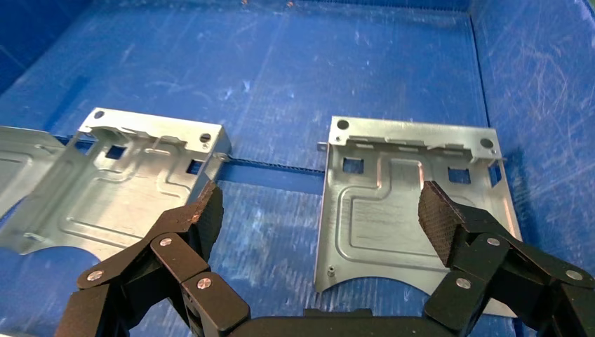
From this vantage point, how far off is the surface at (139, 200)? -> Estimated at 0.205 metres.
checking depth order, the surface at (539, 34) or the surface at (459, 74) nearer the camera? -> Should be the surface at (539, 34).
camera to the surface at (92, 46) distance pls -> About 0.305 metres.
Please estimate how far the surface at (139, 200) lies from the surface at (304, 237). -> Approximately 0.114 metres.
